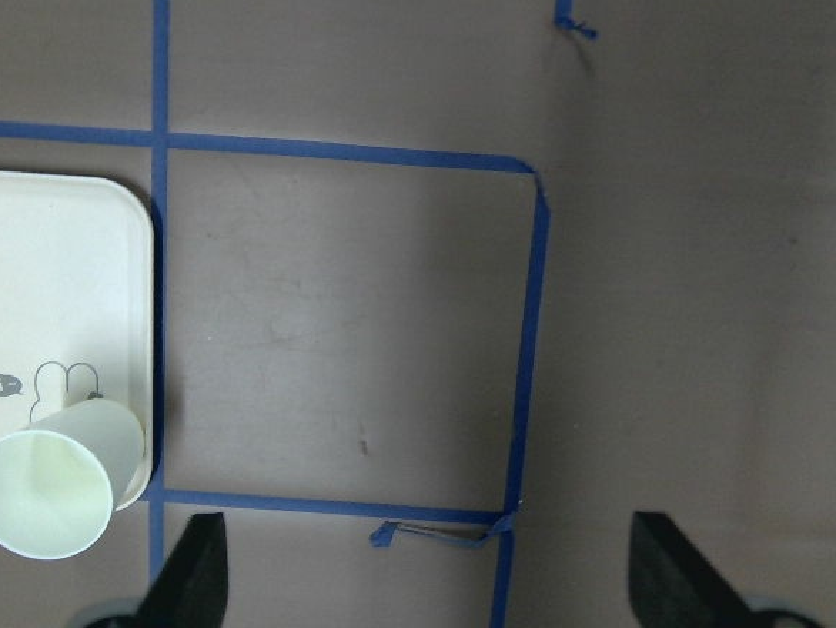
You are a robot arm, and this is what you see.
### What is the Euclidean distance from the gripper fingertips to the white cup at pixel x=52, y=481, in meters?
0.350 metres

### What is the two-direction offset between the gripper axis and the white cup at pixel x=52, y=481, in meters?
0.226 metres to the left and 0.095 metres down

